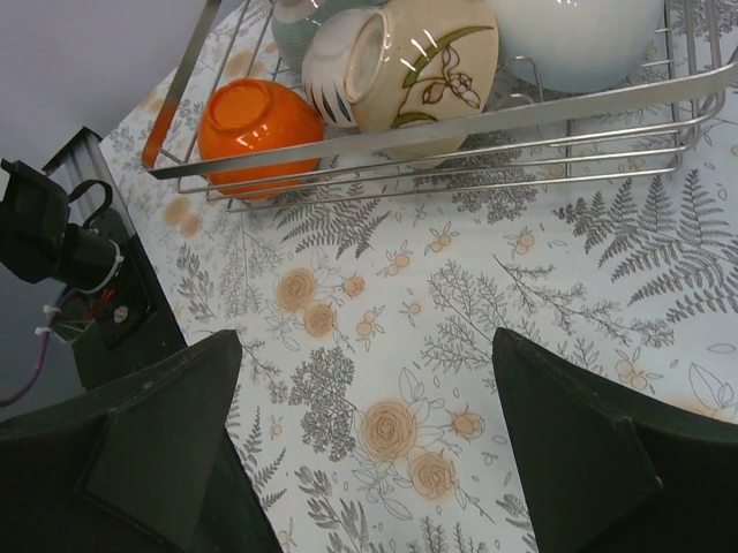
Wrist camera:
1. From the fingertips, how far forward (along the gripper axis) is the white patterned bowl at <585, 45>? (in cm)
Approximately 19.6 cm
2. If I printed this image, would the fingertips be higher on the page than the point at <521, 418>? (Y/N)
Y
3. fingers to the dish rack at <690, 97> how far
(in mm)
Approximately 186 mm
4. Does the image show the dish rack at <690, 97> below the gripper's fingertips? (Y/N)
N
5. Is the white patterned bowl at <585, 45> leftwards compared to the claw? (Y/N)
N
